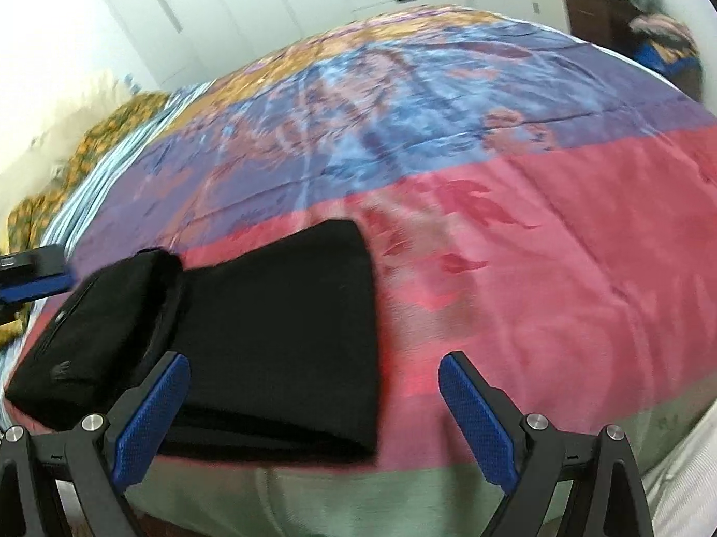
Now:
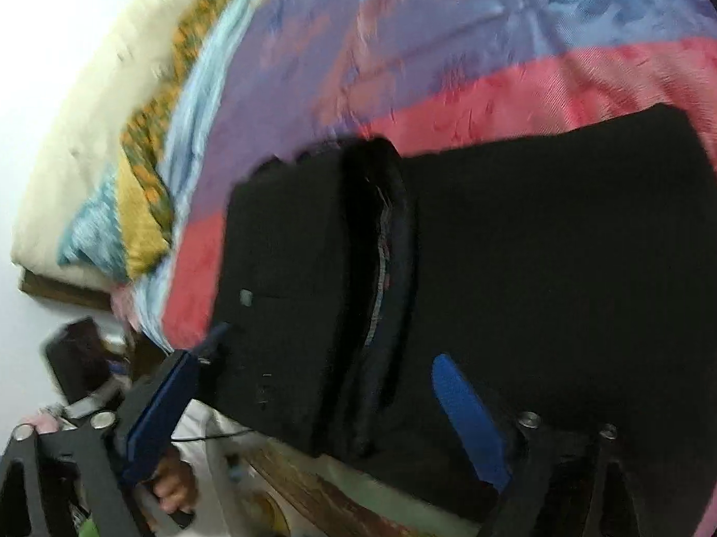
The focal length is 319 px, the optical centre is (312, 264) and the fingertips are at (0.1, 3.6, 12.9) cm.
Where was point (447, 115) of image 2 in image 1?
[228, 247]
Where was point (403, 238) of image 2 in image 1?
[172, 308]
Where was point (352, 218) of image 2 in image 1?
[148, 298]
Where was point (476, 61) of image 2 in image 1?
[259, 214]
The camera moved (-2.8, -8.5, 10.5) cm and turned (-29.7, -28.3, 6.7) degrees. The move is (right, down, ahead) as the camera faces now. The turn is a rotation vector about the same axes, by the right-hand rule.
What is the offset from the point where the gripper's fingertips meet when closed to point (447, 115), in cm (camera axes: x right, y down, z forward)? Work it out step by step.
Same point in image 1: (228, 247)
Lens distortion: too large to triangulate
Depth by eye ~ 17.2 cm
Right of the camera ~ 8.5 cm
Down from the camera ~ -9.4 cm
Offset = (right, down, depth) - fingertips = (8.5, -9.4, 17.2) - (0.1, 3.6, 12.9) = (8.4, -13.0, 4.3) cm
If I closed now, would that point be between the fingertips? no
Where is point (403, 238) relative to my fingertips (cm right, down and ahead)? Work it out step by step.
Same point in image 1: (172, 308)
Lens distortion: too large to triangulate
Depth by eye ~ 16.3 cm
Right of the camera ~ 4.8 cm
Down from the camera ~ -1.4 cm
Offset = (right, down, depth) - fingertips = (4.8, -1.4, 16.3) - (0.1, 3.6, 12.9) = (4.7, -5.0, 3.4) cm
If I closed now, would that point be between the fingertips? no
